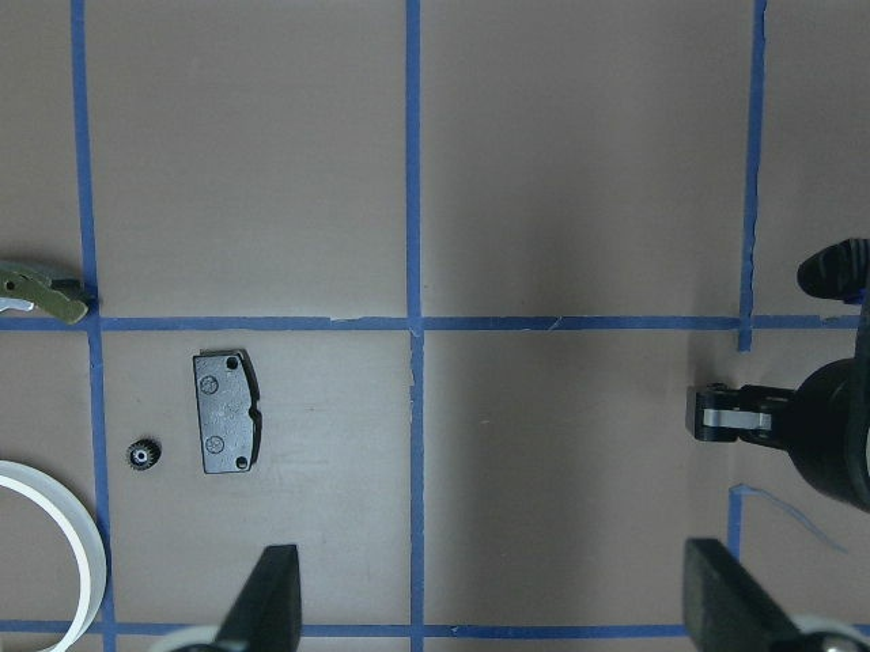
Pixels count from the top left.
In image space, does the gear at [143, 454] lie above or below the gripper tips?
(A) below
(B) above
(B) above

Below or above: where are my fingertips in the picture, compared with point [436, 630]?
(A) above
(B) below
(A) above

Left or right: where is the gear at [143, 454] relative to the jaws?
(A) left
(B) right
(A) left

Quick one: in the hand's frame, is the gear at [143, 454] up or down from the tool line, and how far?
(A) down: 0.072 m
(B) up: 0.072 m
(A) down: 0.072 m

